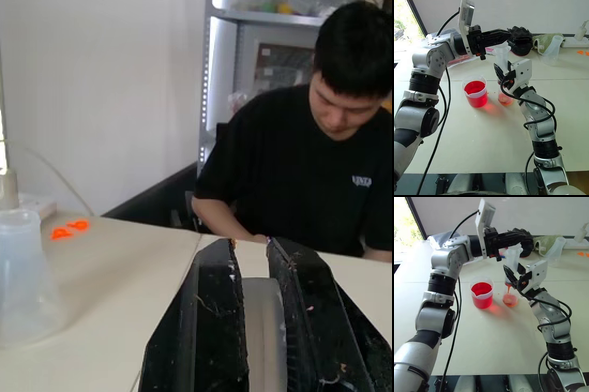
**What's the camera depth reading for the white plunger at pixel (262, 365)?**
about 3.0 in

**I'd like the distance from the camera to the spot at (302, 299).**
about 2.8 in

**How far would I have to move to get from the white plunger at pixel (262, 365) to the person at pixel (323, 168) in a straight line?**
about 37.1 in

